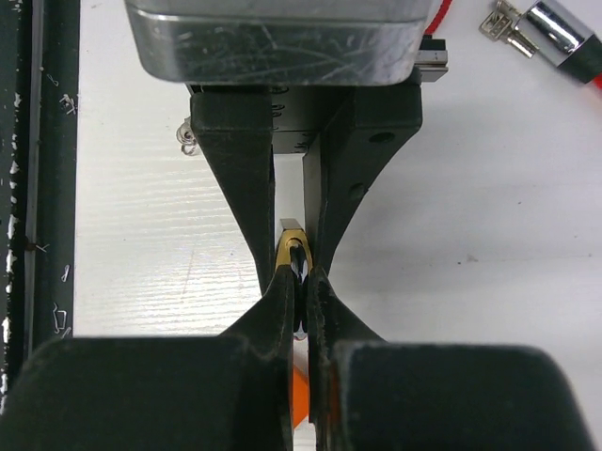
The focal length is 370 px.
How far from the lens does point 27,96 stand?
268 millimetres

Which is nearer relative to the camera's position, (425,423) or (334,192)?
(425,423)

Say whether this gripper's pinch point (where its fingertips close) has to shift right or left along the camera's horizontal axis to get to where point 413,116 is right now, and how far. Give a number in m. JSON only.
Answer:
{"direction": "right", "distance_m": 0.031}

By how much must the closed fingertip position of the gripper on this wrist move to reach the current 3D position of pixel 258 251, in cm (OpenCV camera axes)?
(-1.9, -0.9, 0.6)

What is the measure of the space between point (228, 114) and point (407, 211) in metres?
0.170

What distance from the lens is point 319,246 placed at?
157 mm

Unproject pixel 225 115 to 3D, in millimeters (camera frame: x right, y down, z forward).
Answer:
(-21, -30, 97)

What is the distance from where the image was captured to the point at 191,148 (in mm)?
253

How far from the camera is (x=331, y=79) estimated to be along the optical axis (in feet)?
0.202

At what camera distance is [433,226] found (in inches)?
9.43

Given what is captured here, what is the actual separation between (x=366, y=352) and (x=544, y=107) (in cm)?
27.8

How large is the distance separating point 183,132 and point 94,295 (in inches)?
4.95

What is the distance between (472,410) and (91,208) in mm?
276

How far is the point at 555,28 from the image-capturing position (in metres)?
0.227

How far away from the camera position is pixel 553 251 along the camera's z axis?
0.770 ft

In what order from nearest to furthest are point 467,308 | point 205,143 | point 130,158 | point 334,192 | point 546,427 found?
point 546,427 → point 205,143 → point 334,192 → point 467,308 → point 130,158

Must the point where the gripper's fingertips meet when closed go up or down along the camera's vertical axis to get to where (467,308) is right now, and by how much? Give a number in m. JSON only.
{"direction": "down", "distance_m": 0.032}

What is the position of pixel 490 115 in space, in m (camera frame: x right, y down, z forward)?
(0.125, -0.077, 0.245)

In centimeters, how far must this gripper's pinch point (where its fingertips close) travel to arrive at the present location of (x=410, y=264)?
11.3

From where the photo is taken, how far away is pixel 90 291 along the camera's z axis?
24.7 cm

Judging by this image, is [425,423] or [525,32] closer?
[425,423]

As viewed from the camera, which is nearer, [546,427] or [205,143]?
[546,427]

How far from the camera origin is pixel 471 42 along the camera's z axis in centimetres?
25.1

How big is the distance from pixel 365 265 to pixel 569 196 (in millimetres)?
141

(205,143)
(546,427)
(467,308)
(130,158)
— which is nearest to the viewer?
(546,427)

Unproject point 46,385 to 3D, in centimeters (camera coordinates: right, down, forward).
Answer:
(-2.3, 1.4, 3.2)

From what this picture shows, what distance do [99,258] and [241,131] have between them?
0.200m
